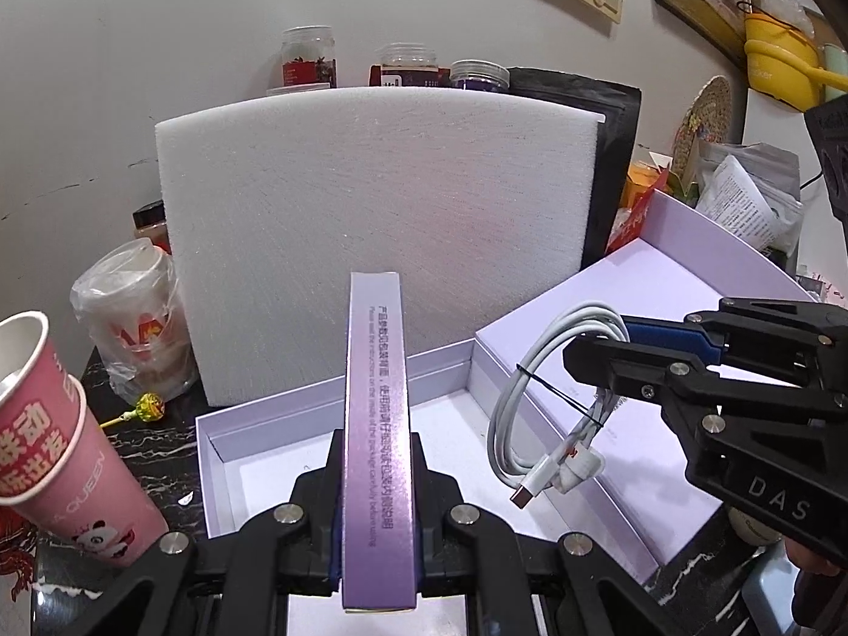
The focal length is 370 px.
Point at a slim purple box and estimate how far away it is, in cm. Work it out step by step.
Location: (377, 373)
Opposite edges: (344, 442), (409, 442)
Apparent size = 409 − 344 = 65 px
Real size ≈ 1.4 cm
Depth = focal length × real size ÷ apparent size = 370 × 1.4 ÷ 65 = 8.0 cm
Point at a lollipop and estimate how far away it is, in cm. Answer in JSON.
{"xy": [150, 406], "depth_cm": 28.3}
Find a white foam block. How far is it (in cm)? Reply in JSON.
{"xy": [374, 209], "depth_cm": 24.4}
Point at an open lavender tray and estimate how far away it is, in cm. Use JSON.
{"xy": [229, 440], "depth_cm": 25.0}
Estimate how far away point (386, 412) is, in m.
0.08
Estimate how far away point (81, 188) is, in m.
0.33
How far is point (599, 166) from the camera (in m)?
0.25
